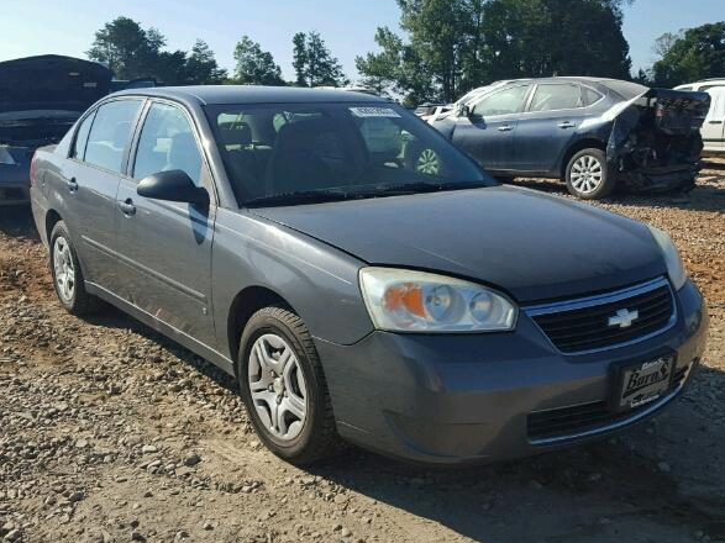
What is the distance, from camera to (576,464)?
3.48 meters

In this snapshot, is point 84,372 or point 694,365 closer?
point 694,365

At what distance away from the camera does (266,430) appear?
3569 mm

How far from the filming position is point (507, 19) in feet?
245

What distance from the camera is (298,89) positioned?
15.9ft

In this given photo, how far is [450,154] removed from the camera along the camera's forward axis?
464 cm

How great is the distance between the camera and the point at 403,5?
249 feet

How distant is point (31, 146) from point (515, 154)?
6421 mm

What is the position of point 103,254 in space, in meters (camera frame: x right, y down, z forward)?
(-1.60, -0.10, 4.91)

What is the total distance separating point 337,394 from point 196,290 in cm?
115

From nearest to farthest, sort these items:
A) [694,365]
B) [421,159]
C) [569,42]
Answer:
1. [694,365]
2. [421,159]
3. [569,42]

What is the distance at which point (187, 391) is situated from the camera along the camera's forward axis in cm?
436

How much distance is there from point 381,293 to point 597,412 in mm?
932

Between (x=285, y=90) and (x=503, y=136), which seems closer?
(x=285, y=90)

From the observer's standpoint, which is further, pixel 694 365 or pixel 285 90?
pixel 285 90

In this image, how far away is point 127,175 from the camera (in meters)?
4.65

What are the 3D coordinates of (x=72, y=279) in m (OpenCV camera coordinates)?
(-2.02, 0.06, 5.55)

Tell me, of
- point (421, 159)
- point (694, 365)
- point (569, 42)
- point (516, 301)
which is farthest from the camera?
point (569, 42)

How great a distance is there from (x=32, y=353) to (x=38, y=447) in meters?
1.44

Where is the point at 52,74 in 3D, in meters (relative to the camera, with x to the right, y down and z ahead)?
(-3.75, -2.38, 9.66)

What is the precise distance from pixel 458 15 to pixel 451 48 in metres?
3.22

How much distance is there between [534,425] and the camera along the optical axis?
2889 millimetres

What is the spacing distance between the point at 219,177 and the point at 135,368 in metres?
1.49
